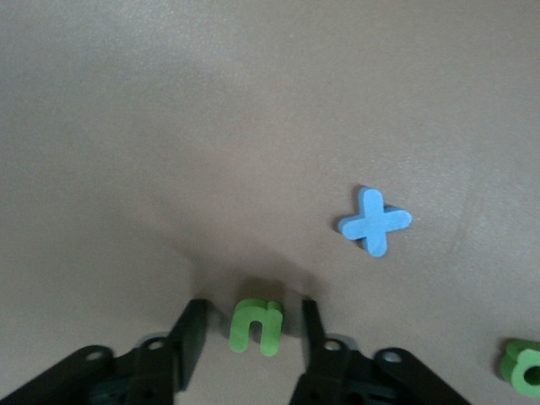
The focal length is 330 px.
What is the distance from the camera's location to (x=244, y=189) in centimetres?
14.2

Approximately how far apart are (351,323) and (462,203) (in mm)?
73

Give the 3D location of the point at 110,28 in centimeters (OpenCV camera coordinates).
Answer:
(-6.5, -7.2, 13.0)

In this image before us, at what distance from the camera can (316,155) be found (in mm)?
139

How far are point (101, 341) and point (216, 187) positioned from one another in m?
0.094

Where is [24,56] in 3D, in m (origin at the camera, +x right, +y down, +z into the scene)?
(-0.102, -0.061, 0.133)

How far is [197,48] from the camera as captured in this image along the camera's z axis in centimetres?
13.2

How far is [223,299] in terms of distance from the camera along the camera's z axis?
151 millimetres

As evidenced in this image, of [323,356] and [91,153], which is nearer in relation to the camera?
[323,356]

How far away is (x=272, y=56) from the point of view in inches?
5.20

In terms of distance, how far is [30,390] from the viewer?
9.2 centimetres

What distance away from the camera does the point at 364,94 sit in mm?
134

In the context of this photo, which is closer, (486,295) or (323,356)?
(323,356)

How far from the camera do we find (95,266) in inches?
5.85

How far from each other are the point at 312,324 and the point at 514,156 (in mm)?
111

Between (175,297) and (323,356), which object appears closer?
(323,356)

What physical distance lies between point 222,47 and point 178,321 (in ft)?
0.376

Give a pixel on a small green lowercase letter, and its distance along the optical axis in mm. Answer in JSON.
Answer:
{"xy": [271, 332], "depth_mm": 144}
